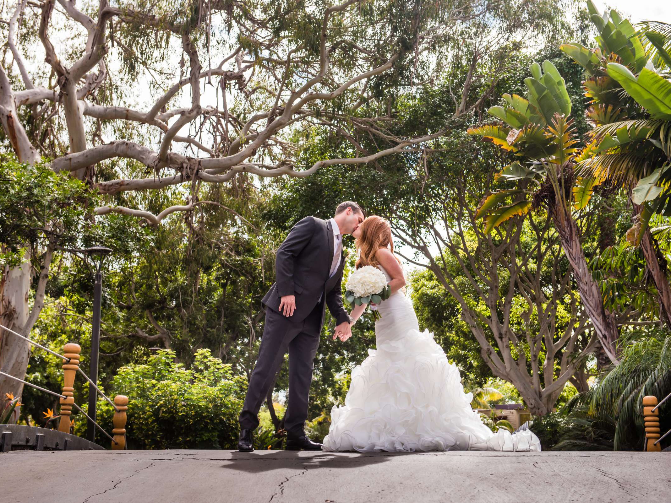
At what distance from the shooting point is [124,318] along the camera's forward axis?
22150 mm

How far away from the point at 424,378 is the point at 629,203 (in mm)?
11619

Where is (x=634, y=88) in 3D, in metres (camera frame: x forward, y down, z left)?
(10.03, -2.55, -4.67)

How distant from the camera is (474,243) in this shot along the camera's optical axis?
77.9 feet

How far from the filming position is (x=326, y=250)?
546 cm

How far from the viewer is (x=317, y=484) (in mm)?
3320

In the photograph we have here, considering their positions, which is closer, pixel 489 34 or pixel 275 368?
pixel 275 368

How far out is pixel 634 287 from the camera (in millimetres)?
15498

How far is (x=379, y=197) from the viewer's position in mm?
16136

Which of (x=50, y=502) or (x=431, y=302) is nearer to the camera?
(x=50, y=502)

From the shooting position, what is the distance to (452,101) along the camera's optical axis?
17.8 metres

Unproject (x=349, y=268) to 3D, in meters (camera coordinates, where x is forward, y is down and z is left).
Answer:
(24.60, 0.65, -0.52)

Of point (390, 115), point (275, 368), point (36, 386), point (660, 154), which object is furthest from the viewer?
point (390, 115)

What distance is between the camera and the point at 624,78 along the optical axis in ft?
32.7

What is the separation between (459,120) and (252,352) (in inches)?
412

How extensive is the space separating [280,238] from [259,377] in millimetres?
13845

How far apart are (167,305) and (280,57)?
10.8 metres

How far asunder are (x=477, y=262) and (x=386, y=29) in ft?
29.6

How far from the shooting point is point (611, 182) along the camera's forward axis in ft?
48.7

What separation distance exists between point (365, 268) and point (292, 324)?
3.11 ft

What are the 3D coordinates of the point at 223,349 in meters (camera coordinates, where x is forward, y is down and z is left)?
(22.31, 3.42, 3.91)

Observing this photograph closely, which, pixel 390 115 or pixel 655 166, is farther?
pixel 390 115

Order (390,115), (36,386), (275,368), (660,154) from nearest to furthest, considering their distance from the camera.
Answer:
(275,368)
(36,386)
(660,154)
(390,115)
